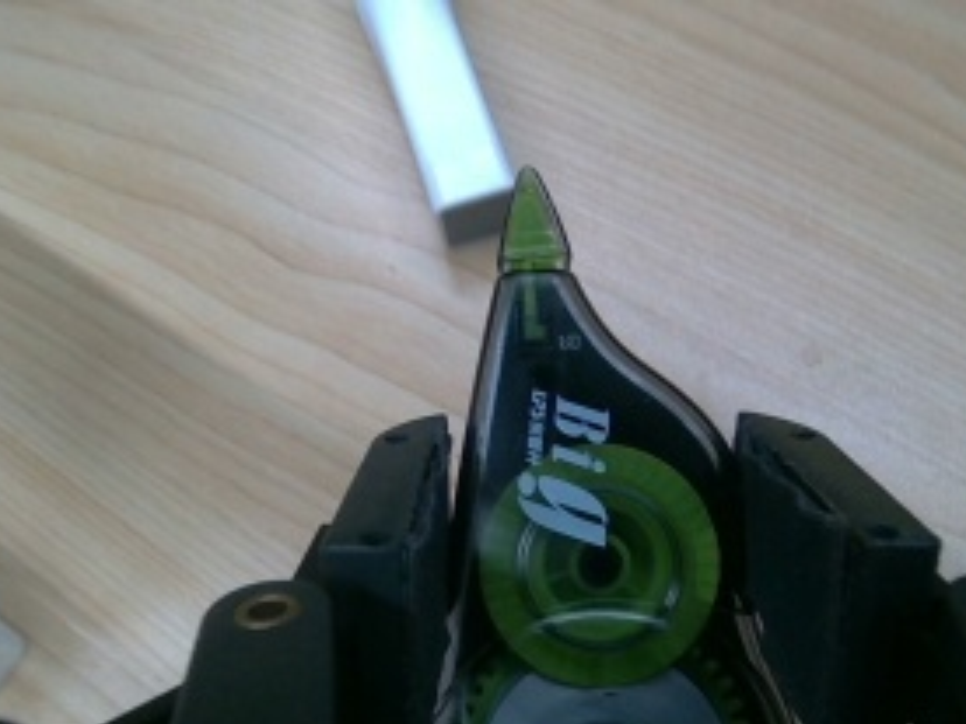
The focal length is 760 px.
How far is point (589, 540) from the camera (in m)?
0.088
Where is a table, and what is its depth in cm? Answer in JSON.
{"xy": [922, 211], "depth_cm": 18.3}
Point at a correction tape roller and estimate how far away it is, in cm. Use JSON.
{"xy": [593, 540], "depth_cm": 8.8}
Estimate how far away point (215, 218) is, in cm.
18.9
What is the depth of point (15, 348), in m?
0.181
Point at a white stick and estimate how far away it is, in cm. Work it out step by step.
Location: (442, 106)
Edge pixels: (404, 126), (480, 98)
Size in pixels = √((480 − 404)² + (126 − 98)²) = 81 px
True size ≈ 1.8 cm
Depth = focal length × true size / size in pixels = 760 × 1.8 / 81 = 16.9 cm
